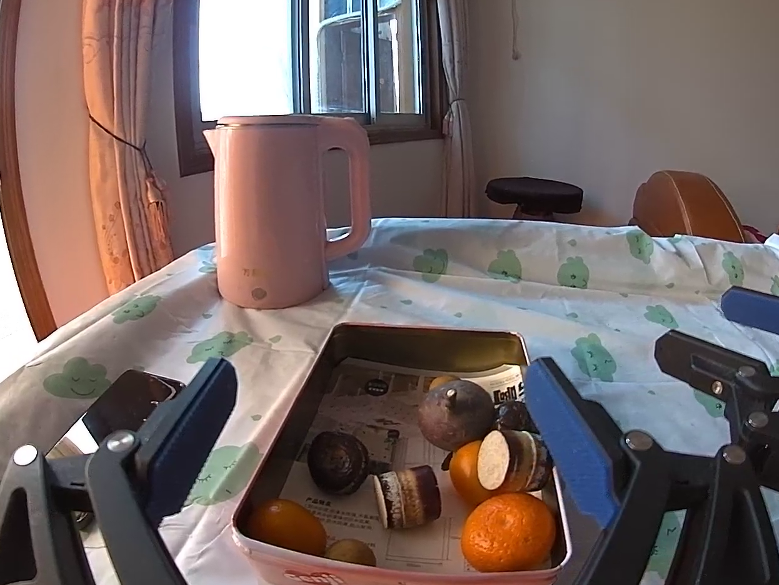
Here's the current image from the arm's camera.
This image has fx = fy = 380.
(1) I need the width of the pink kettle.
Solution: 7.2 in
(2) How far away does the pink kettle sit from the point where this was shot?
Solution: 15.8 in
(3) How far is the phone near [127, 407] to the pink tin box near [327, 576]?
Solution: 8.4 in
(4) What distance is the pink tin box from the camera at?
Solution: 4.6 in
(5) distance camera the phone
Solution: 9.3 in
